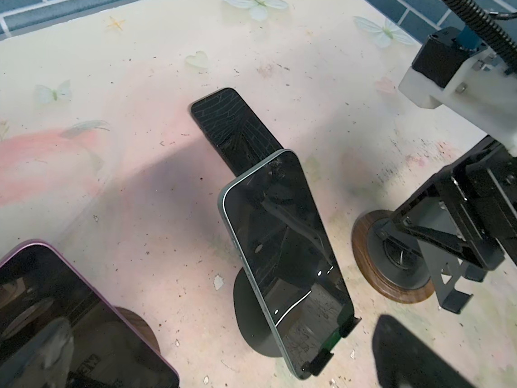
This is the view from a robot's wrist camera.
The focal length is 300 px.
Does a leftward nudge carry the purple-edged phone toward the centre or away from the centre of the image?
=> away from the centre
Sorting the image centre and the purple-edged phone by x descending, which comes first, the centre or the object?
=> the centre
